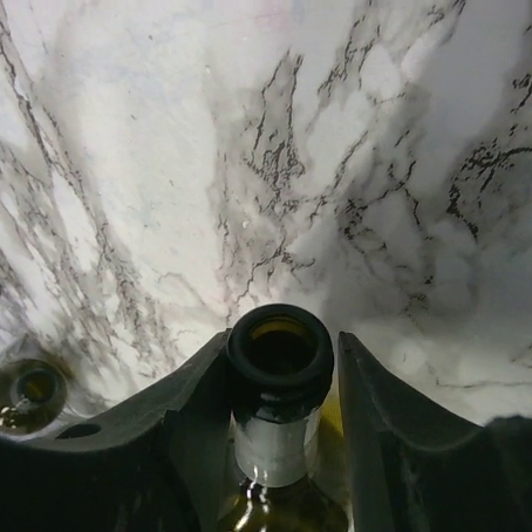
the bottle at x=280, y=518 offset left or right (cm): 0.3 to the left
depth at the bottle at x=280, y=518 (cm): 15.8
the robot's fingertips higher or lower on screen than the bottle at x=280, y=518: higher
